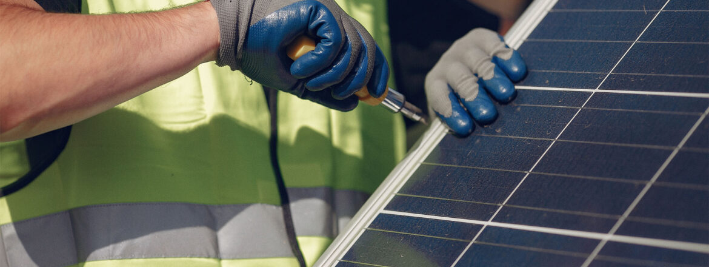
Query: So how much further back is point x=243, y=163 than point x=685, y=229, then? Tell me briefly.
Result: 22.8 cm farther.
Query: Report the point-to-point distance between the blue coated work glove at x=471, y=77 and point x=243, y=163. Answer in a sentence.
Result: The distance is about 23.9 cm.
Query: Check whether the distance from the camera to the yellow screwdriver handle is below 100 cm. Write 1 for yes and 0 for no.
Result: 1
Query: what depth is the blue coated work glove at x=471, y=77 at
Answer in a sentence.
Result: It's roughly 61.7 cm from the lens.
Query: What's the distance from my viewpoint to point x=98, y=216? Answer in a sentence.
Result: Its depth is about 58.8 cm.
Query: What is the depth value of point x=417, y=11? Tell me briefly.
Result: About 83.8 cm.
